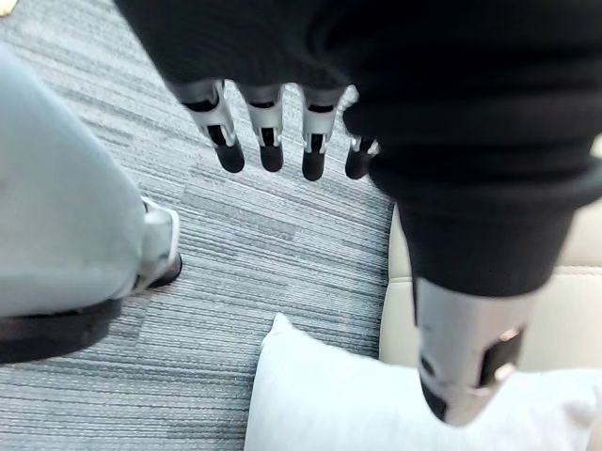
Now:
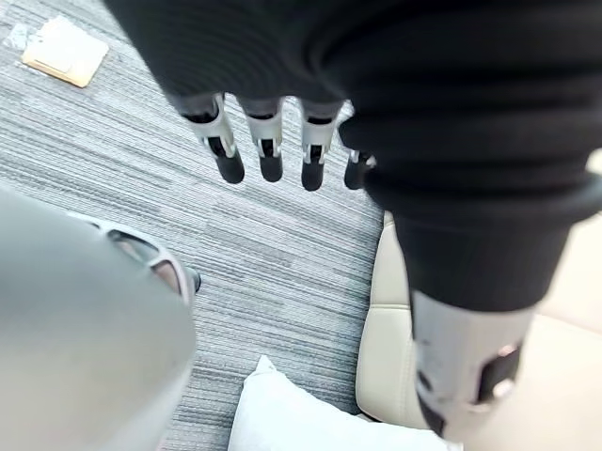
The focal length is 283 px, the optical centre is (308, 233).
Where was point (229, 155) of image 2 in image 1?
moved
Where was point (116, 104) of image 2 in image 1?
[51, 37]
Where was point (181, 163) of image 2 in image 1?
[143, 113]
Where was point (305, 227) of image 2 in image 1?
[306, 192]
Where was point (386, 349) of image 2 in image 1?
hidden
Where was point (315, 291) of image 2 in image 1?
[323, 268]
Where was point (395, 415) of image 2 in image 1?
hidden
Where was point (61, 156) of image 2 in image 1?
out of view
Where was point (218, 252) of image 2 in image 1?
[202, 225]
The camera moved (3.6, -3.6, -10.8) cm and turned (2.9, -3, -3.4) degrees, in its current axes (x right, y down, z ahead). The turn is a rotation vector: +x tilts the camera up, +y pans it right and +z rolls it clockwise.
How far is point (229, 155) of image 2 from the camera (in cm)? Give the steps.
Match in image 1: it moved, so can't triangulate
Depth: about 16.4 cm
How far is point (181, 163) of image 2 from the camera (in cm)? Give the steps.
Match in image 1: (143, 113)
Lens distortion: small
Corrected for the turn = (143, 113) rotated by (-2.9, 3, 3.4) degrees = (172, 124)
Parallax in y = 124 - 163 = -39 px
Pixels from centre = 124 - 233 = -109 px
Depth = (focal length * move down - pixels from centre * move ahead) / parallax = (283 * (-3.6) - (-109) * (-10.8)) / (-39) = (-1018.8 - 1177.2) / (-39) = -2196 / (-39) = 56.3 cm
